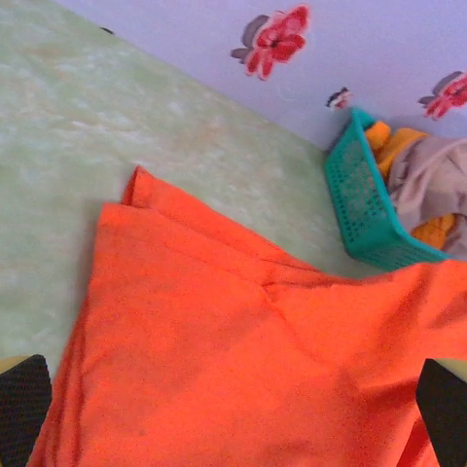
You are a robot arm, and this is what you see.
(1) Relative to the TCP, is the orange cloth at (215,352) off to the right? Answer yes or no.
Solution: No
(2) Suppose you drive the end effector forward by 0.083 meters. Would you still come up short of the orange cloth at (215,352)? Answer yes or no.
Solution: Yes
